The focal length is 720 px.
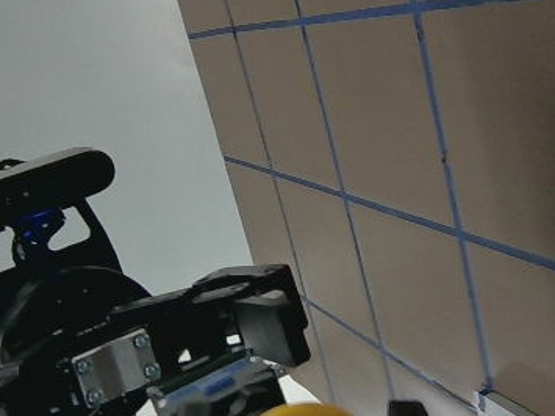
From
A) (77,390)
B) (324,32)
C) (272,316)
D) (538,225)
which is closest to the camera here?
(272,316)

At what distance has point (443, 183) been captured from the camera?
29.97 inches

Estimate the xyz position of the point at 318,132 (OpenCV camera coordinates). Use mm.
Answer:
(55, -104, 984)

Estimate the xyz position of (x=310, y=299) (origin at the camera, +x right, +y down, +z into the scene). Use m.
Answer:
(0.057, 0.160, 1.276)

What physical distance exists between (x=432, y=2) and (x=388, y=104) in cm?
15.5

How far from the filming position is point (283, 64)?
1.006 metres

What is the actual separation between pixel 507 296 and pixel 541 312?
44 millimetres

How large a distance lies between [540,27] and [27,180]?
0.413 meters

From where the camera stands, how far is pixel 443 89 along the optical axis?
0.698m

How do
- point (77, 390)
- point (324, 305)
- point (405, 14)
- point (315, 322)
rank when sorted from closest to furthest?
point (77, 390)
point (405, 14)
point (324, 305)
point (315, 322)

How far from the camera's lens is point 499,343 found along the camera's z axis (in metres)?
0.780

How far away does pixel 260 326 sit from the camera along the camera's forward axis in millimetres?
247

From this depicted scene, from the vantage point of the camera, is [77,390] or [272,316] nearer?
[272,316]

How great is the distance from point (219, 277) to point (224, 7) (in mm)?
890

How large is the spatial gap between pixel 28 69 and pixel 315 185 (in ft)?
3.742

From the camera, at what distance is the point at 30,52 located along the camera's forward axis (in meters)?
1.889

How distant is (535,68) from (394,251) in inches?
14.92

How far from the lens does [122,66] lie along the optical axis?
1.987 metres

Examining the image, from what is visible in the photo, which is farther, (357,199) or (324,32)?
(357,199)

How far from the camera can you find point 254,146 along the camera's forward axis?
1.236 metres

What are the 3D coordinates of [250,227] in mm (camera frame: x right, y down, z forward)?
(-53, 39, 1436)

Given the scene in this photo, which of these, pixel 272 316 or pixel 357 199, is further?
pixel 357 199

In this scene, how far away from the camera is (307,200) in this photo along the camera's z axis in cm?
111.9
